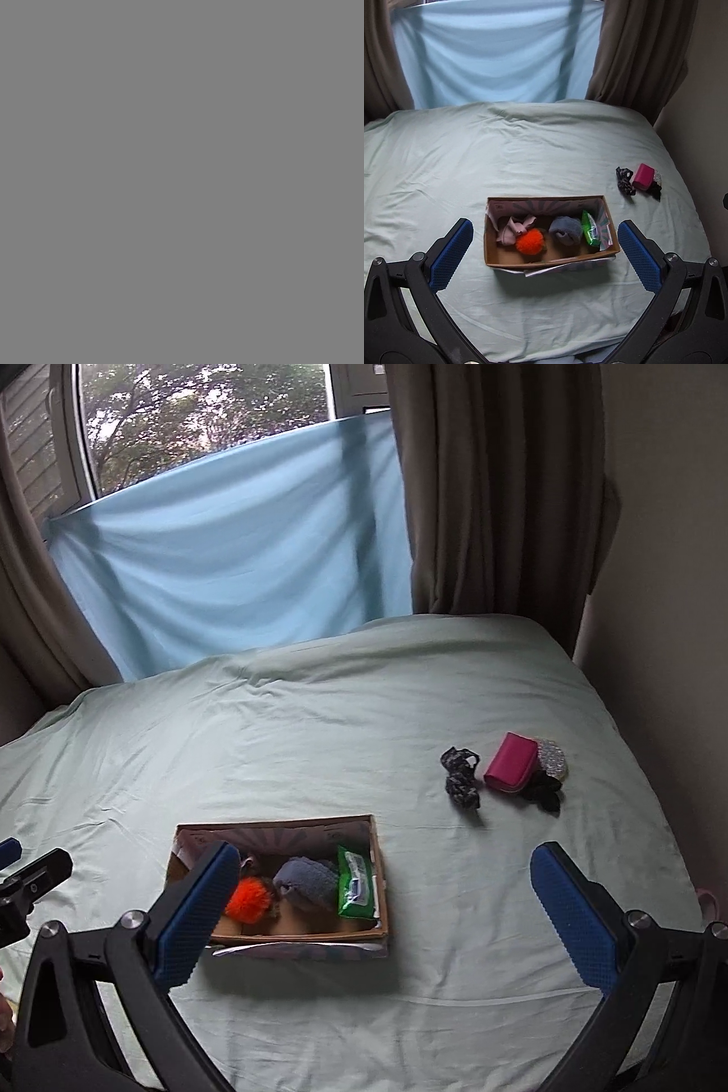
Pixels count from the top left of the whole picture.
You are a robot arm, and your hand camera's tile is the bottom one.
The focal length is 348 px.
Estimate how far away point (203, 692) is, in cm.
81.2
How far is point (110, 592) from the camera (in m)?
0.85
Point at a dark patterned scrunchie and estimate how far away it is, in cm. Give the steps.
Location: (459, 778)
Opposite edges: (459, 748), (461, 809)
Size in the image = sqrt((461 - 459)**2 + (809 - 748)**2) = 61 px
Real size ~ 10.1 cm
Depth = focal length * real size / size in the image = 348 * 10.1 / 61 = 57.6 cm
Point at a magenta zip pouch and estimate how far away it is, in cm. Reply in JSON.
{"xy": [510, 766], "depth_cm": 54.6}
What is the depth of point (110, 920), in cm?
43.5
